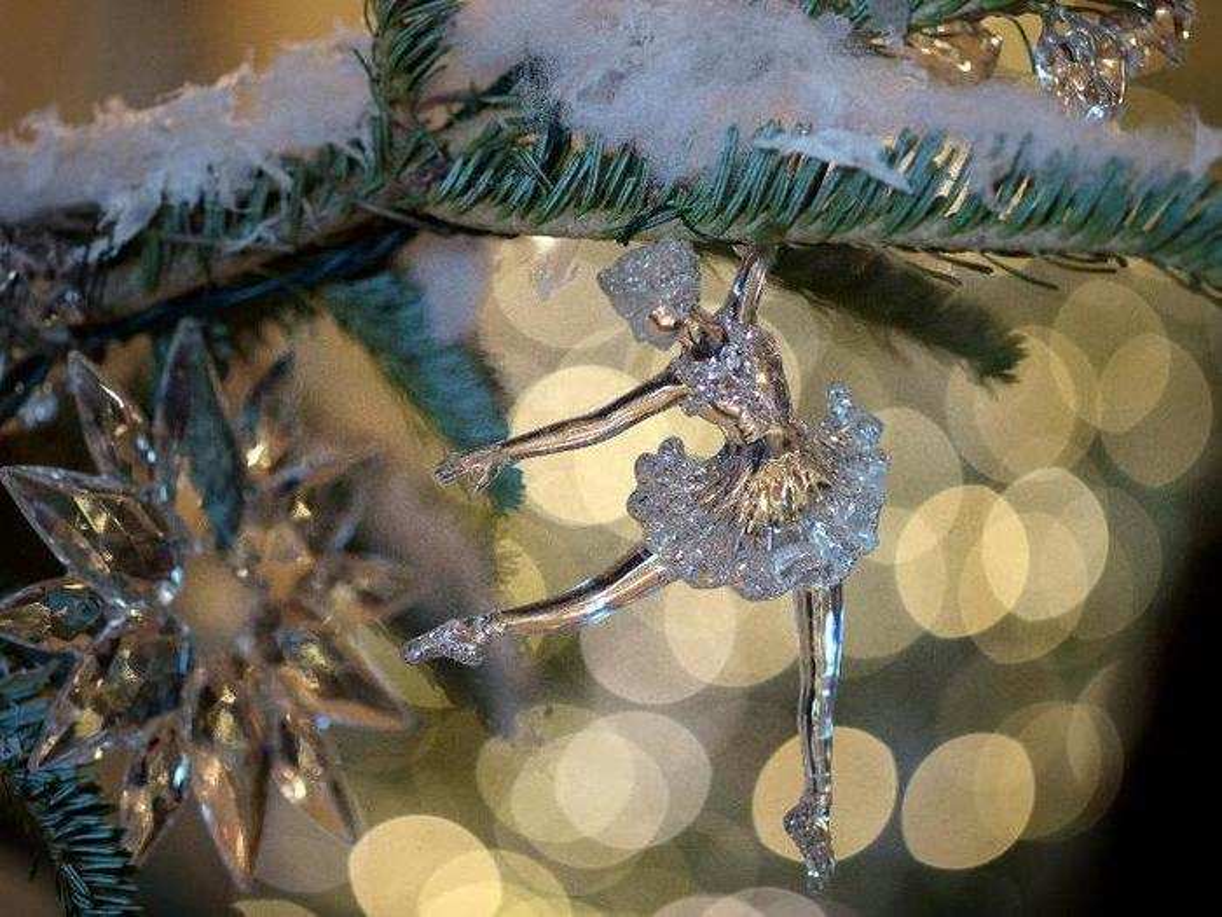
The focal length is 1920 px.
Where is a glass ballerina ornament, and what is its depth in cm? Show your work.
Pixel: (718, 498)
Edge pixels: (650, 247), (817, 886)
Size in pixels = √((817 − 650)² + (886 − 247)²) = 660 px
True size ≈ 12.3 cm
Distance = focal length × true size ÷ size in pixels = 1920 × 12.3 ÷ 660 = 35.8 cm
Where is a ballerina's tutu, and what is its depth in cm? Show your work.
Pixel: (767, 507)
Edge pixels: (645, 533), (884, 481)
Size in pixels = √((884 − 645)² + (533 − 481)²) = 245 px
True size ≈ 4.5 cm
Distance = focal length × true size ÷ size in pixels = 1920 × 4.5 ÷ 245 = 35.3 cm
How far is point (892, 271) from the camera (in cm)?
37.5
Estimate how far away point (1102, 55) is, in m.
0.371
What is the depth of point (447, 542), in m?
0.387
